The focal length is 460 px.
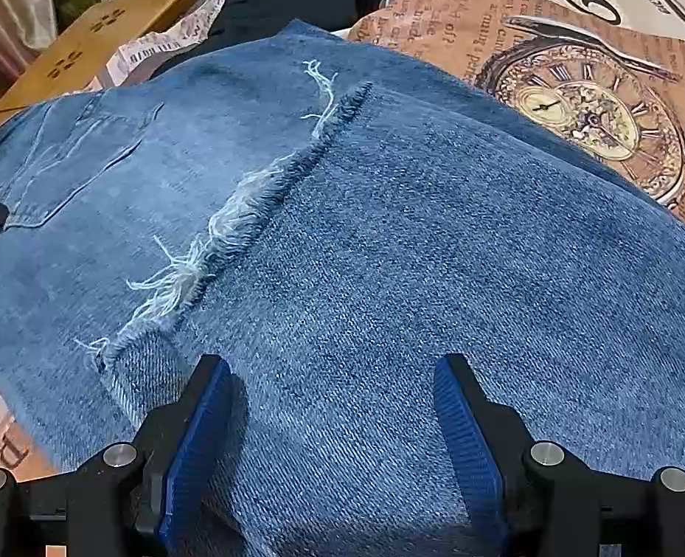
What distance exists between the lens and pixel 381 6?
0.287 m

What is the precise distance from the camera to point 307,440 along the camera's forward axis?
112mm

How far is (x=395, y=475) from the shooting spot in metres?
0.106

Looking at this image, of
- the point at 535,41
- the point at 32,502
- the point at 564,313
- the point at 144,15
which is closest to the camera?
the point at 32,502

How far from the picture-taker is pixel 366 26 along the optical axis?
264 millimetres

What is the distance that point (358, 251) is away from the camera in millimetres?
142

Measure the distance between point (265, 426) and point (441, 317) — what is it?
0.057 meters

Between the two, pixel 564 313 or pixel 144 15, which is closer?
pixel 564 313

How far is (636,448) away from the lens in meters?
0.103

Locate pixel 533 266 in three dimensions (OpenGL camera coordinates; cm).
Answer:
(5.8, 0.3, -12.9)

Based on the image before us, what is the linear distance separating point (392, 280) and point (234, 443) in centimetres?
6.5

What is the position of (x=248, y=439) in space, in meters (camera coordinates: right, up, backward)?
(-0.024, -0.042, -0.113)

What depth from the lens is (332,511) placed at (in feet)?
0.333

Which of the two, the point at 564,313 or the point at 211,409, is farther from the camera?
the point at 564,313

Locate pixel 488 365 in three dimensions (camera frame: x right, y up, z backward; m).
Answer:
(0.040, -0.024, -0.119)

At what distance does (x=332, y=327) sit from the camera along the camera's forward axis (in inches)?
5.13

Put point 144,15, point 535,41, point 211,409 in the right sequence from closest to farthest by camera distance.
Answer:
1. point 211,409
2. point 535,41
3. point 144,15

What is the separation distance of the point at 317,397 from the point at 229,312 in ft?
0.128

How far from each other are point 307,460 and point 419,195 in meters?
0.089

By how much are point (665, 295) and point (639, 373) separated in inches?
1.14

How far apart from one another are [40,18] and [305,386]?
1839 millimetres

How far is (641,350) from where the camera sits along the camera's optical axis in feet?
0.377
